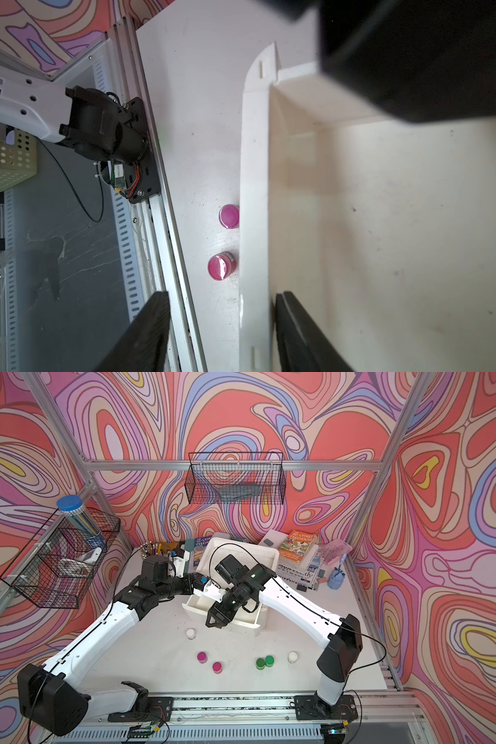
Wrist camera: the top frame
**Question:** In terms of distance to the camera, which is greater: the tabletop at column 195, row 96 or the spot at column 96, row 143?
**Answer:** The tabletop at column 195, row 96.

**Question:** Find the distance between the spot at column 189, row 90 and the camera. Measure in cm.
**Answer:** ~39.2 cm.

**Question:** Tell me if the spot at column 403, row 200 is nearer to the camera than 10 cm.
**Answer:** Nope.

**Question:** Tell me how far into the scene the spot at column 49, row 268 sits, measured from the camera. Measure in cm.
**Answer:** ~43.0 cm.

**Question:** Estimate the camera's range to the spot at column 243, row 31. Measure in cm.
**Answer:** ~37.7 cm.

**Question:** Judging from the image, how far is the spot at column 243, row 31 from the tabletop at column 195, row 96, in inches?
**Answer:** ~5.4 in.

